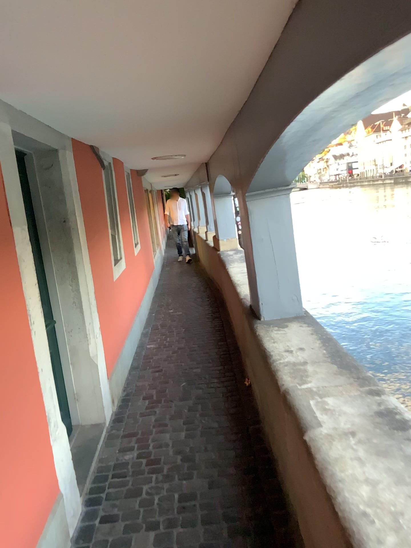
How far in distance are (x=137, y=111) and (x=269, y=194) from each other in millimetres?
1030

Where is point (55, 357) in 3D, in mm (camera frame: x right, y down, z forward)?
(-735, 442, 2242)

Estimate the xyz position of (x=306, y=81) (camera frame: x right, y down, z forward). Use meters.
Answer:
(0.28, -0.51, 1.23)

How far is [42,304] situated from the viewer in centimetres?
219

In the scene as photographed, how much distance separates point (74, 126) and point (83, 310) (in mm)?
1187

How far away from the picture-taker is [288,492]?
2123 mm

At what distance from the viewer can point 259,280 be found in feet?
9.89

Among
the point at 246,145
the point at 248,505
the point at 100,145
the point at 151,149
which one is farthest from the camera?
the point at 151,149

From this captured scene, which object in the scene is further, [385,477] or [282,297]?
[282,297]

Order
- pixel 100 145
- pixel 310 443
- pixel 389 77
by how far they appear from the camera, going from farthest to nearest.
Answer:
pixel 100 145 → pixel 310 443 → pixel 389 77

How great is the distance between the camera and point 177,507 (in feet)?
7.34

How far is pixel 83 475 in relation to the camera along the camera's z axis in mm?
2559

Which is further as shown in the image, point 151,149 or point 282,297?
point 151,149

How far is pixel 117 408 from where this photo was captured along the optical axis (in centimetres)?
343

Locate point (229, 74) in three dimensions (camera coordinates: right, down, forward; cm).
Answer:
(10, -77, 181)

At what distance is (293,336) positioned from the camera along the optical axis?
103 inches

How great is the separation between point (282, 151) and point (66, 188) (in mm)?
1531

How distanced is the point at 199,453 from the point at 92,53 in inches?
87.0

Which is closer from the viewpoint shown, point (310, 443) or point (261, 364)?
point (310, 443)

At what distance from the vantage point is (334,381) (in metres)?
1.99

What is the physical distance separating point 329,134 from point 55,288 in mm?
2015

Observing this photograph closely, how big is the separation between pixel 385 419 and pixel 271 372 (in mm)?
683

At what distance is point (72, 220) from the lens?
3.01 meters
